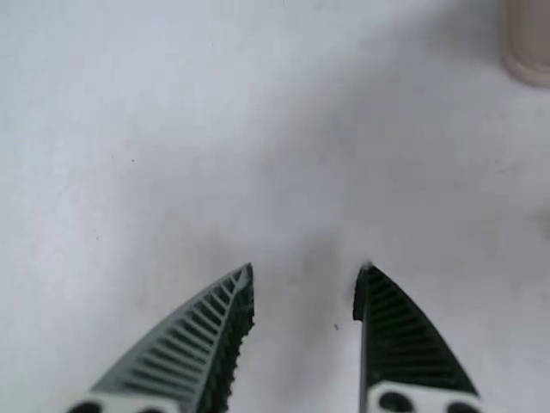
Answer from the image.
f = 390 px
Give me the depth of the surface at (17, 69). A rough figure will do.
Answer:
0.22 m.
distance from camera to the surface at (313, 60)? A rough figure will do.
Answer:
0.16 m.
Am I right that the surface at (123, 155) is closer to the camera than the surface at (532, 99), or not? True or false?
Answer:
False.
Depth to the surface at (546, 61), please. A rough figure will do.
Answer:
0.13 m.
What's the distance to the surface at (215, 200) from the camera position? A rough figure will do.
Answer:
0.16 m.
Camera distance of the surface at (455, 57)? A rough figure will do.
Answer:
0.14 m.
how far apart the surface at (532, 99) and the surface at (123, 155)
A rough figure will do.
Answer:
0.17 m.
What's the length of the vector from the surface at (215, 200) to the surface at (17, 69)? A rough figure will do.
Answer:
0.16 m.
